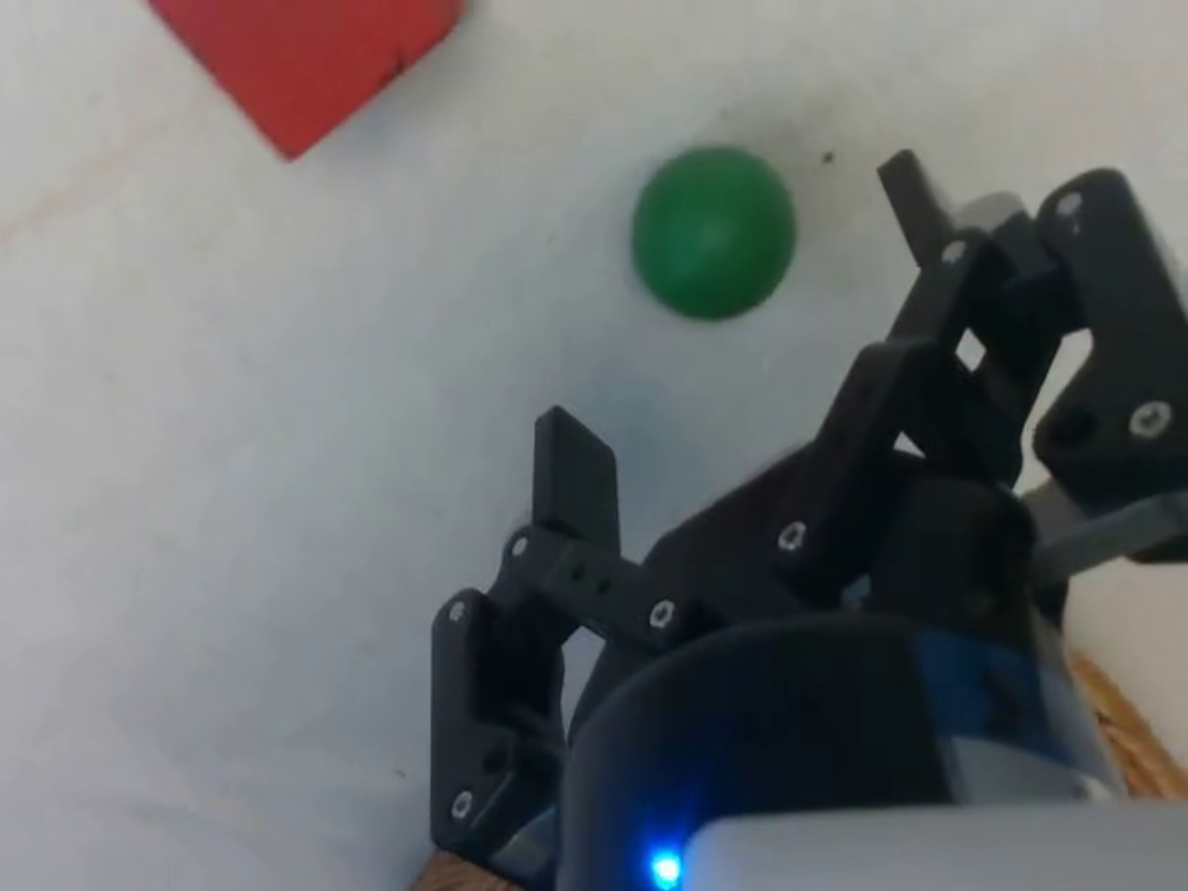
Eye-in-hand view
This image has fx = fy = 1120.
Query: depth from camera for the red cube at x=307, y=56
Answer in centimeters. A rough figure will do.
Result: The camera is 24cm from the red cube at x=307, y=56.
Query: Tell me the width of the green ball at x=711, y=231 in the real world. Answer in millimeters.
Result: roughly 41mm
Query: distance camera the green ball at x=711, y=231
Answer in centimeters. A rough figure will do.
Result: Somewhere near 28cm.
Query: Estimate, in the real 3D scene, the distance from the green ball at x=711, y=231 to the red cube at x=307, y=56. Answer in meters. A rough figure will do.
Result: Just about 0.10m.
